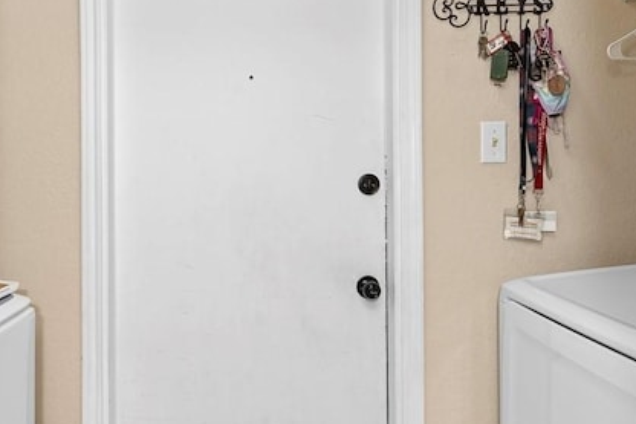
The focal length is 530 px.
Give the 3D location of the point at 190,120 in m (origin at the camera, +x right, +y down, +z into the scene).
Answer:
(-0.36, -0.26, 1.47)

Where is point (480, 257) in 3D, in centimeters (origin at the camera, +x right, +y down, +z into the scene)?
(43, 12, 148)

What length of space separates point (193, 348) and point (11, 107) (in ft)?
2.70

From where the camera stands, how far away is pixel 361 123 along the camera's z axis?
152 centimetres

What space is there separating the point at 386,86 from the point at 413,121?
150 mm

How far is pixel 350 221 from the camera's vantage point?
60.4 inches

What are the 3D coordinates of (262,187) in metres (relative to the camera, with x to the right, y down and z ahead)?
(-0.16, -0.07, 1.50)

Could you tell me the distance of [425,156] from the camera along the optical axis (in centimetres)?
145

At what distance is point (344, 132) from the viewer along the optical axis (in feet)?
4.97

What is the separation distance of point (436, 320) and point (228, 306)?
1.87ft

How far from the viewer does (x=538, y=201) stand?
148 cm

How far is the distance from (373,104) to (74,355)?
1.07 m

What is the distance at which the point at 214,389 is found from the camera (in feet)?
4.98

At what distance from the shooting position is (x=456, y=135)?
1.45 m

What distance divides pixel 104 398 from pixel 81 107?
0.78m

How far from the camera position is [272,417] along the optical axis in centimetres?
154

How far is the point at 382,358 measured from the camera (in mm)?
1557

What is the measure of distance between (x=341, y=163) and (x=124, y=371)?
85 centimetres
